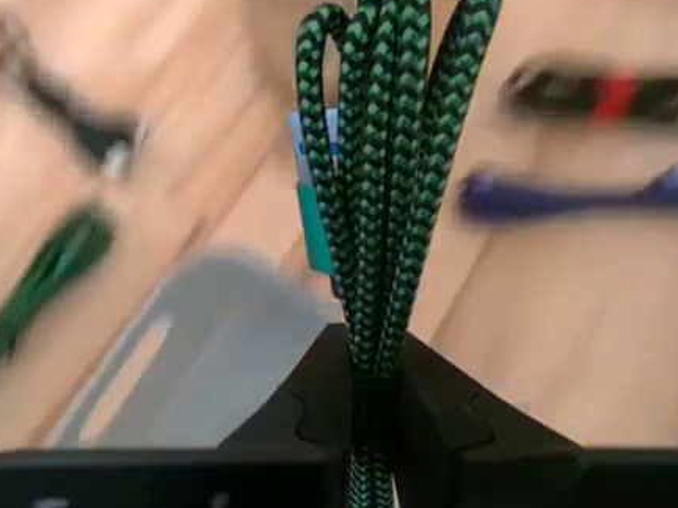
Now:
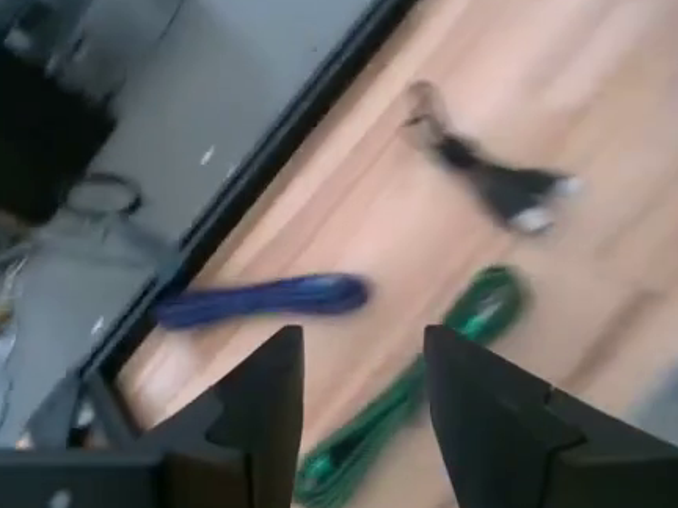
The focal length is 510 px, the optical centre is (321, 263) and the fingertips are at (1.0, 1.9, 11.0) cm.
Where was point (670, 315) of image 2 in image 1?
[218, 239]
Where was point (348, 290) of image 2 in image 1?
out of view
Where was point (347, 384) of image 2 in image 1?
out of view
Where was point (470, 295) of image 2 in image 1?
[59, 235]
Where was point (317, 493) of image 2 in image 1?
out of view
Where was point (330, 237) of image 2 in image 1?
out of view
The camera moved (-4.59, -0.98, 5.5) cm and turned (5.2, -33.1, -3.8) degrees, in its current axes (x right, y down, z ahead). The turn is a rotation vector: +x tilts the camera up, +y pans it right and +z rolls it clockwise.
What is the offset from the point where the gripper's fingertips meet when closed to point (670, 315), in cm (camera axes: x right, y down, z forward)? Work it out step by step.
Match in image 1: (218, 239)
Lens distortion: small
Corrected for the turn = (218, 239) rotated by (-5.2, 33.1, 3.8) degrees = (524, 290)
Disparity in x = 524 - 670 = -146 px
Pixels from centre = 524 - 321 = 203 px
Depth = (focal length · move right - pixels from centre · move ahead) / disparity = (510 · (-4.59) - 203 · 5.5) / (-146) = (-2340.9 - 1116.5) / (-146) = -3457.4 / (-146) = 23.7 cm
Right of the camera ≈ 16.5 cm
Down from the camera ≈ 2.5 cm
From the fingertips = (right, down, depth) - fingertips = (16.5, 2.5, 23.7) - (1.0, 1.9, 11.0) = (15.5, 0.6, 12.7) cm
Would closing now pinch that exact spot? no
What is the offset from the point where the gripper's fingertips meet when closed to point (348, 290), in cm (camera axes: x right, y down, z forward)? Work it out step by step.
Match in image 1: out of view, so can't triangulate
Depth by eye ≈ 31.3 cm
Right of the camera = (x - centre x) · depth / focal length = (348 - 321) · 31.3 / 510 = 1.7 cm
Down from the camera = (y - centre y) · depth / focal length = (290 - 263) · 31.3 / 510 = 1.7 cm
From the fingertips = (right, down, depth) - fingertips = (1.7, 1.7, 31.3) - (1.0, 1.9, 11.0) = (0.7, -0.2, 20.3) cm
Would closing now pinch that exact spot? no
